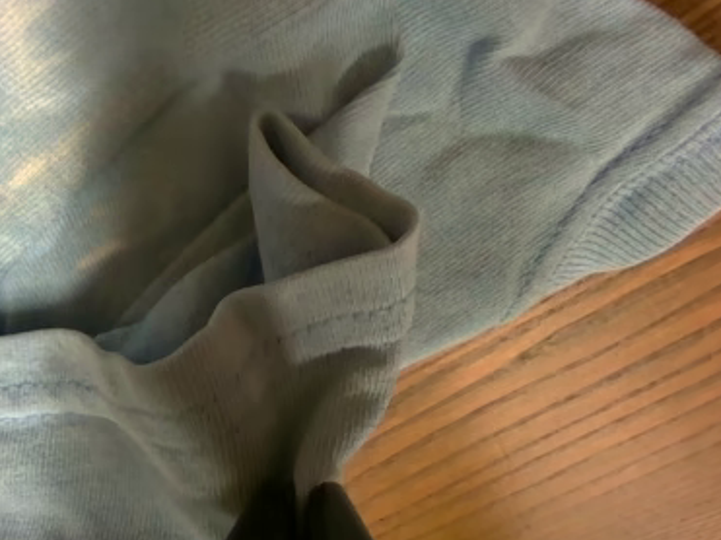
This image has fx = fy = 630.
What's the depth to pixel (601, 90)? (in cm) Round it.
About 11 centimeters

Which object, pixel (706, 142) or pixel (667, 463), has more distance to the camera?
Pixel (667, 463)

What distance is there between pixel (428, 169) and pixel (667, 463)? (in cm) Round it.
About 14 centimeters

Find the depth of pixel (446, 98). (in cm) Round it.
About 11 centimeters

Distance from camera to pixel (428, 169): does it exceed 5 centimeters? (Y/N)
Y

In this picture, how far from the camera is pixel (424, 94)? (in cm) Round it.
About 11 centimeters

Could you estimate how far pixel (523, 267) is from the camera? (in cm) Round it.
About 13 centimeters

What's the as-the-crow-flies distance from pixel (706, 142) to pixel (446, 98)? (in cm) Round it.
About 4 centimeters

